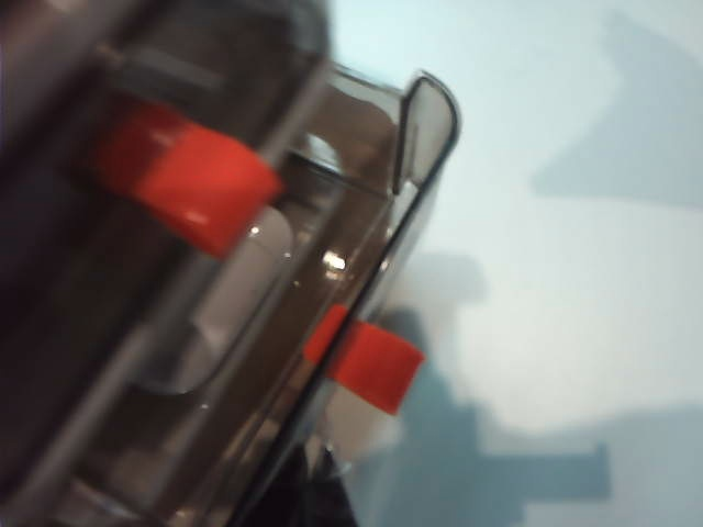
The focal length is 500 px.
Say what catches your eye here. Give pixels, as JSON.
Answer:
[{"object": "translucent wall", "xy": [236, 291]}]

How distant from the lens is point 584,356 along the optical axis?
23.7 cm

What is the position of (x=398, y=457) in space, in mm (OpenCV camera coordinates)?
(16, 84, 218)

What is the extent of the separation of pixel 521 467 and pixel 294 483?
16.3 centimetres

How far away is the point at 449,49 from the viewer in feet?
1.056

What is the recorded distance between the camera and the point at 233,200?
0.081 m

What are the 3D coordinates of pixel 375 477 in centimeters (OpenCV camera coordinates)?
(0.6, 9.1, 21.4)

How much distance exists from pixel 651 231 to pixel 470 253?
0.098m

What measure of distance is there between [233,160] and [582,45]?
0.317 metres

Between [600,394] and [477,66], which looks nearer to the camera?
[600,394]

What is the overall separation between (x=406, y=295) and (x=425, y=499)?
0.092m

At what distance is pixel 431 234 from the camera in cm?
26.4

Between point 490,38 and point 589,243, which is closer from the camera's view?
point 589,243

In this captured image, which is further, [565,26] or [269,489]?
[565,26]

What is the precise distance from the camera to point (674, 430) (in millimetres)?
222

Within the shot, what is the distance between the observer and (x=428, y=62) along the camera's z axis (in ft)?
1.039

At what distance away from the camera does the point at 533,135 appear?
11.51 inches

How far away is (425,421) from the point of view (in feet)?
0.735
